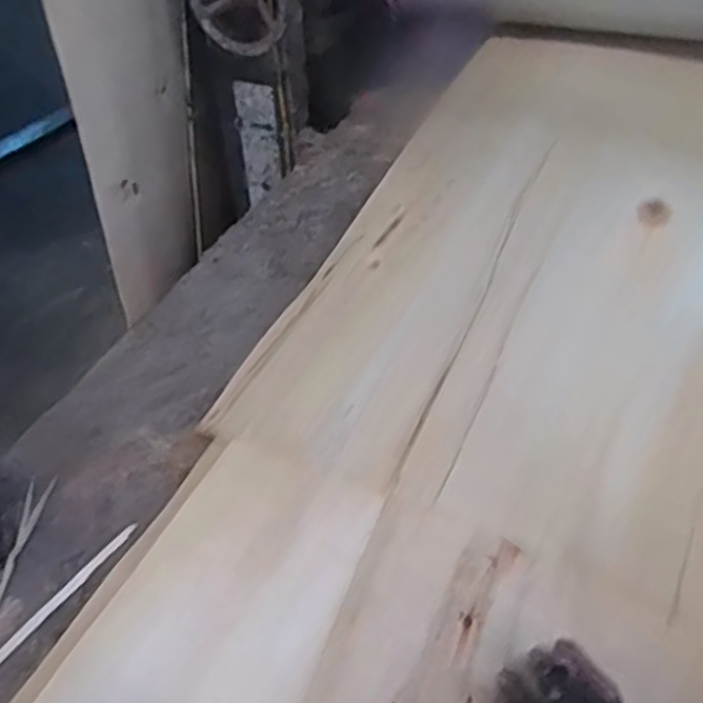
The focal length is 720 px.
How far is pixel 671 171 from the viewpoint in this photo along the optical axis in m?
0.97

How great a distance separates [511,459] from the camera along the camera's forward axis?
2.200 feet

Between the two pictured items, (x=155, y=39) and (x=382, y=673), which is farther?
(x=155, y=39)

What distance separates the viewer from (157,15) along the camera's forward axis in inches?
44.77

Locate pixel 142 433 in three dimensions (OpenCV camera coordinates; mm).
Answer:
(-222, 87, 765)

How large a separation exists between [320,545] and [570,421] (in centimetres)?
26.8

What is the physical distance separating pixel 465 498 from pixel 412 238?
1.243 ft

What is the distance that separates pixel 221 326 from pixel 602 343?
1.431ft

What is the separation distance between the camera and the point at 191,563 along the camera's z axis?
624 mm

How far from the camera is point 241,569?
2.030ft

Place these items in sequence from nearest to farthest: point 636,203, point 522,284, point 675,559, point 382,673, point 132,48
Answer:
point 382,673 → point 675,559 → point 522,284 → point 636,203 → point 132,48

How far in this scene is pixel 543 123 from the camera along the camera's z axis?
1.06 metres

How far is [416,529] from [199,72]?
964 millimetres

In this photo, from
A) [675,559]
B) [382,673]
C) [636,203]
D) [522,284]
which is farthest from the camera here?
[636,203]

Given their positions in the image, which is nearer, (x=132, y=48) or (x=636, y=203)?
(x=636, y=203)

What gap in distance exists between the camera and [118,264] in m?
1.32

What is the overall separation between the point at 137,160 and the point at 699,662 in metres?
1.10

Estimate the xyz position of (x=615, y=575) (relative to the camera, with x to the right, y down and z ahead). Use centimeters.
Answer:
(22.0, 18.7, 61.2)

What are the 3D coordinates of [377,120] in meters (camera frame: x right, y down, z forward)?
(0.045, -0.407, 1.278)

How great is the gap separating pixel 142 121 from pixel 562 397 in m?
0.87

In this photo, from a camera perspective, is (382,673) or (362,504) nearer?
(382,673)

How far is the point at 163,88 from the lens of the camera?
4.034 ft

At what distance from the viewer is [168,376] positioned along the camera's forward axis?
0.82 meters
